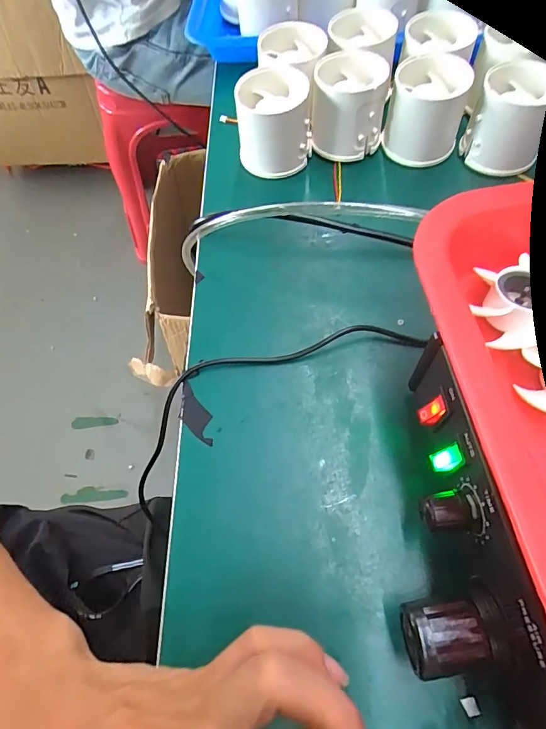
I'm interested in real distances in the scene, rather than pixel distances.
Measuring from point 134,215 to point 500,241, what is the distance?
3.688 feet

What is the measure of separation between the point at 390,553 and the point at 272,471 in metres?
0.07

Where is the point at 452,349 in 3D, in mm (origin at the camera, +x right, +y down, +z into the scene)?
(71, -6, 176)

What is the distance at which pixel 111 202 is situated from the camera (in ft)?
4.62

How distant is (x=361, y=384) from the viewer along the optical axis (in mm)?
259

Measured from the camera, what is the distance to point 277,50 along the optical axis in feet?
1.13

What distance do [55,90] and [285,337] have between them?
4.198ft

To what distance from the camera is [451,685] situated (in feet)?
0.63

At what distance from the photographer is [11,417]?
3.467ft

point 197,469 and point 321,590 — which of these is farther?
point 197,469

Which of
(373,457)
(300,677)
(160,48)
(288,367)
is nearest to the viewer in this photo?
(300,677)

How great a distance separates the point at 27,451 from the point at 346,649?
1006mm

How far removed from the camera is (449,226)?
7.31 inches

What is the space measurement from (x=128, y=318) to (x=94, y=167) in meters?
0.50

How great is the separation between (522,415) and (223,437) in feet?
0.49

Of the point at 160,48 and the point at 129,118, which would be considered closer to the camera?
the point at 160,48

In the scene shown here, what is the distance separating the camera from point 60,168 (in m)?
1.43

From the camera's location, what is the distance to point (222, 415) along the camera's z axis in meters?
0.25

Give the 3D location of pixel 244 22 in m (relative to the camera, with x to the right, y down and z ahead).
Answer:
(-0.027, -0.323, 0.417)

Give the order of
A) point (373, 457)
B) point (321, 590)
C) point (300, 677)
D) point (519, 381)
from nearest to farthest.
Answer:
point (300, 677)
point (519, 381)
point (321, 590)
point (373, 457)

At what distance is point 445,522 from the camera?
18.4 cm

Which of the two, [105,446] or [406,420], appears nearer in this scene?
[406,420]

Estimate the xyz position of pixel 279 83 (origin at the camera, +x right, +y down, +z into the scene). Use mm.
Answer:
(5, -203, 319)
